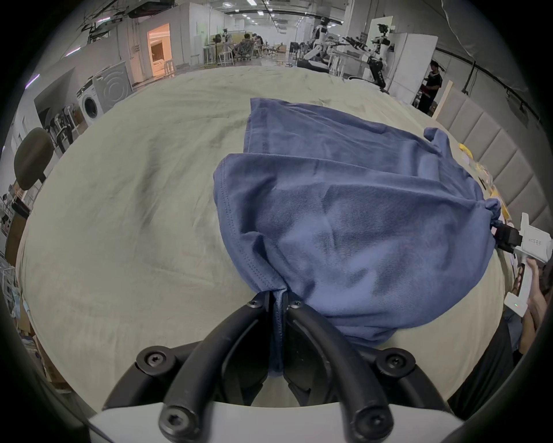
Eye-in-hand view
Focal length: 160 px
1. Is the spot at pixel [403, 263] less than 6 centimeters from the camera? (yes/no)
No.
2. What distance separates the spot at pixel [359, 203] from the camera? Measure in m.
0.127 meters.
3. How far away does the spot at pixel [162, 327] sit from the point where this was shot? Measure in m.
0.077 meters.
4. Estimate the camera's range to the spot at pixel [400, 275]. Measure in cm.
10.3 centimeters.
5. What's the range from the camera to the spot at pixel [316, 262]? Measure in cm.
11.4 centimeters.
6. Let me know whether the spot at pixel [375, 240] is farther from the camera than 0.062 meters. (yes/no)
Yes.
